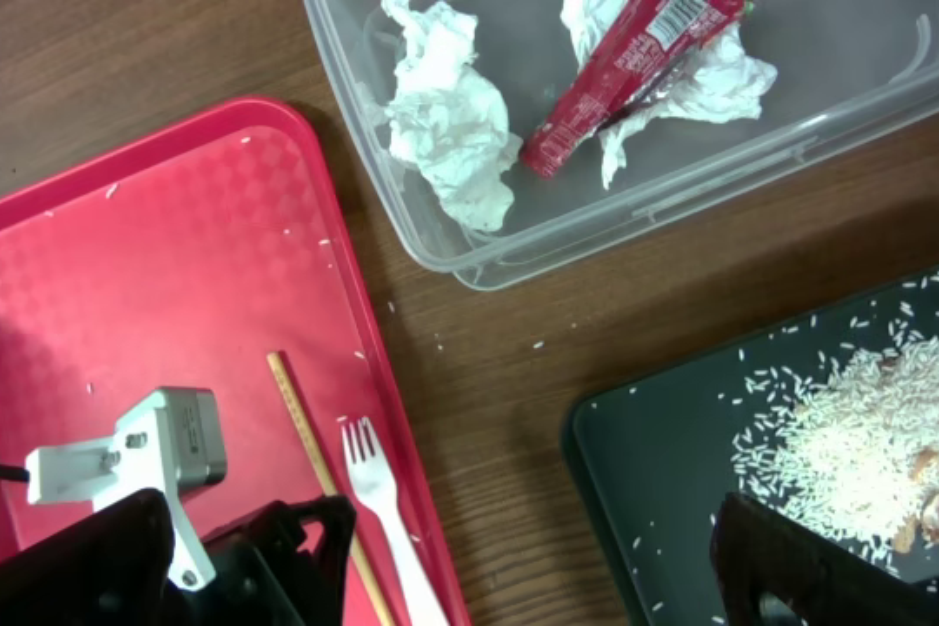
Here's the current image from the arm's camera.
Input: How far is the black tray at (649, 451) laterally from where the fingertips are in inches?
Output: Right: 4.5 inches
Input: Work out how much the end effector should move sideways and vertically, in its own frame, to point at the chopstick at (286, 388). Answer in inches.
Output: Left: 3.8 inches; down: 4.5 inches
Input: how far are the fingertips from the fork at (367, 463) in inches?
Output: Approximately 9.7 inches
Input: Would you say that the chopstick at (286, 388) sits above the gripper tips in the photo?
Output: Yes
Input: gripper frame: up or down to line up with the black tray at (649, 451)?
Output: Down
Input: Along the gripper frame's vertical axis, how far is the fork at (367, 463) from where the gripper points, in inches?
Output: Down: 5.8 inches
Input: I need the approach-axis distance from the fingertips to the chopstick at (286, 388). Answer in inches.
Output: Approximately 8.7 inches
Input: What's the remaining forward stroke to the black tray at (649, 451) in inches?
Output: Approximately 7.2 inches
